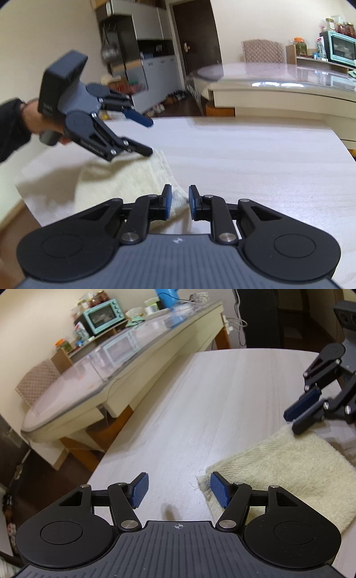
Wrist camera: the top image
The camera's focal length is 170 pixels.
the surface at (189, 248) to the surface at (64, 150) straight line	47.3 centimeters
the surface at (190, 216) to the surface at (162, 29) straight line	333.4 centimeters
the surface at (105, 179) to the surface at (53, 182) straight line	15.0 centimeters
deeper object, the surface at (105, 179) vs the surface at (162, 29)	the surface at (162, 29)
